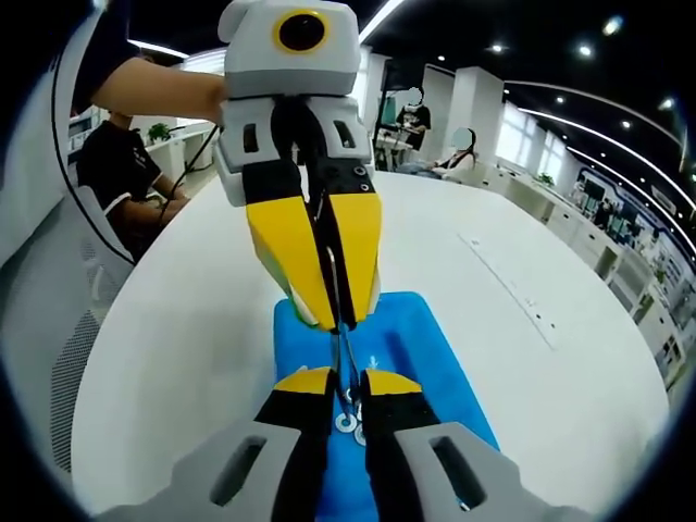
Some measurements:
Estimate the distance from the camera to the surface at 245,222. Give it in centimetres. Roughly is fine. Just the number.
37
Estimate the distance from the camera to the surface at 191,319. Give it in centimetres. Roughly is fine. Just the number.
19
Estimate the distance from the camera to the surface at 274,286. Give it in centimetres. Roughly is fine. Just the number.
25
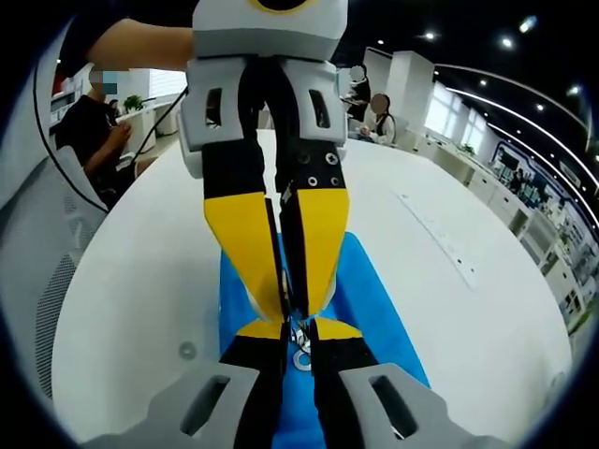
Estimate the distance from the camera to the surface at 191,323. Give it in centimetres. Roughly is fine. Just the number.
14
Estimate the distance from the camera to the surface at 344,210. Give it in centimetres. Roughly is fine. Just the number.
7
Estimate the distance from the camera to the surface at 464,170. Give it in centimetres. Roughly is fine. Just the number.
218
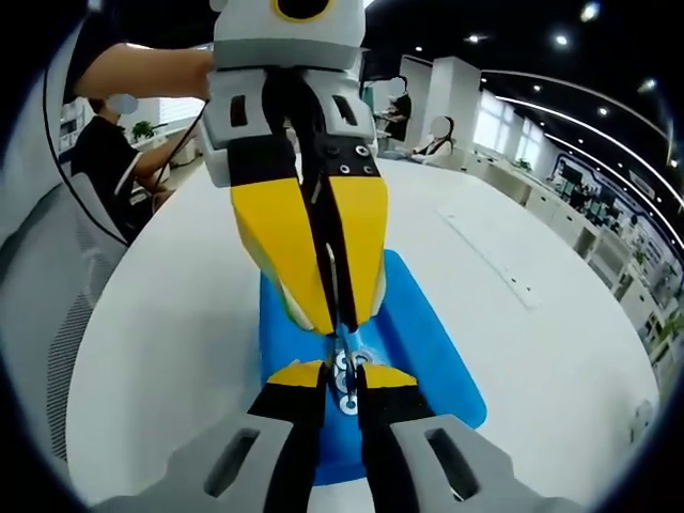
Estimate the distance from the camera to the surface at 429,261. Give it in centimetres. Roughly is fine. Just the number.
30
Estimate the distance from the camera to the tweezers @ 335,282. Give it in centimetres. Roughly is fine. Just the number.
7
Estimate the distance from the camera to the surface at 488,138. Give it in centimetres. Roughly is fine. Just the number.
386
